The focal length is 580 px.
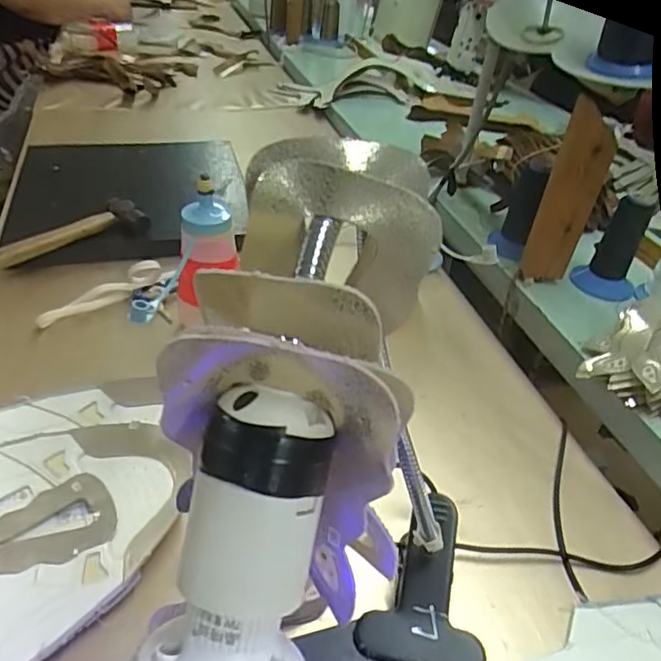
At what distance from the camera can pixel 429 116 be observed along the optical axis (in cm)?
108.2

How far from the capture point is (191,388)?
0.166 meters

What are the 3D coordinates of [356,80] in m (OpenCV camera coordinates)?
(0.052, -0.497, 1.158)

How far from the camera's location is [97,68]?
3.718 ft

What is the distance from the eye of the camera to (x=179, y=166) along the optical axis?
3.120 feet

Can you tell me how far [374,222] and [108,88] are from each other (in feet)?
3.778

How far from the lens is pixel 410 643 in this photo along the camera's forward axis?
1.097 feet

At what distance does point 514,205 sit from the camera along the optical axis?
2.396 ft

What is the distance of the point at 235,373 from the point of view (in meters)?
0.161

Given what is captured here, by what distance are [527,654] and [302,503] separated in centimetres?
29.5

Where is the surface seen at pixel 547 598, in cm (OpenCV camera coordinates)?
(14.7, 18.2, 39.5)

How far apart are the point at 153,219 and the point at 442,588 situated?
1.712 ft

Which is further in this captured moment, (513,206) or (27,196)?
(27,196)

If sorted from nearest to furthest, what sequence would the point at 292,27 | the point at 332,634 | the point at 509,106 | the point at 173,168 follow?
the point at 332,634, the point at 173,168, the point at 509,106, the point at 292,27

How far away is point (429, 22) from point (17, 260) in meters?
1.316

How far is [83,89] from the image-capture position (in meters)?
1.104

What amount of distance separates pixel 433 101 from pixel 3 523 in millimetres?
1015

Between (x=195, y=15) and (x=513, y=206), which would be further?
(x=195, y=15)

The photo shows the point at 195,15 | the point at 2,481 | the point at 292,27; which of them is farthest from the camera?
the point at 195,15

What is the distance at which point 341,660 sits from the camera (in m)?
0.328

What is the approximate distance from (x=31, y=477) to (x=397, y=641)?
11.19 inches

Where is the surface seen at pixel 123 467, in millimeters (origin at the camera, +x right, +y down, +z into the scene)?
(-157, 104, 441)

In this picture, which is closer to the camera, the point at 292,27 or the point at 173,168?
the point at 173,168
